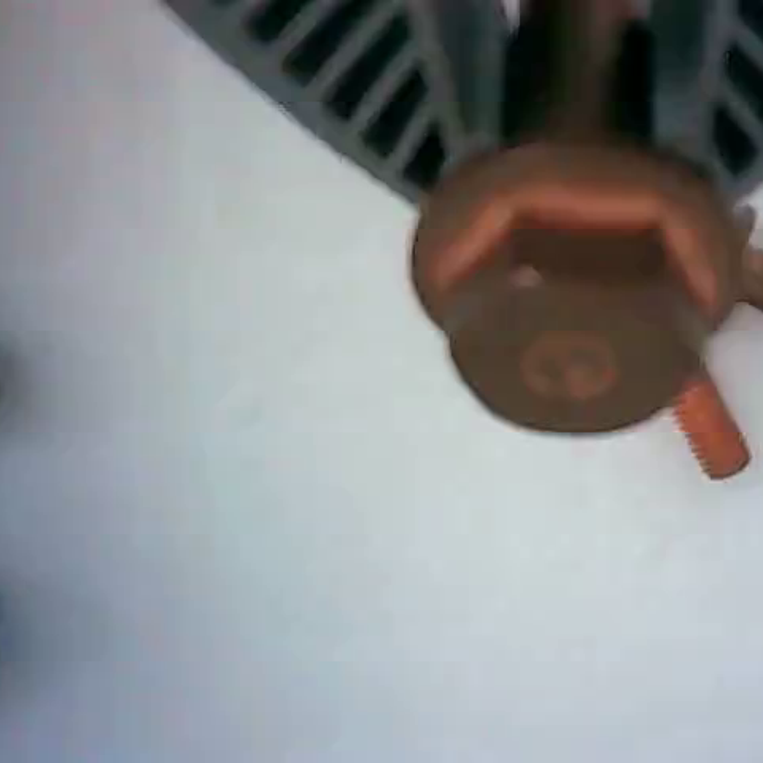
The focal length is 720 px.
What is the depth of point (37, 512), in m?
0.269
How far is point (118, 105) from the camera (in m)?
0.288
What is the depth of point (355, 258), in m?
0.280
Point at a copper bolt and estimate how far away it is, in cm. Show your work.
Location: (716, 437)
Edges: (688, 439), (730, 417)
Apparent size = √((730 - 688)² + (439 - 417)²) = 47 px
Actual size ≈ 1.7 cm
Depth = focal length · actual size / apparent size = 720 · 1.7 / 47 = 26.0 cm
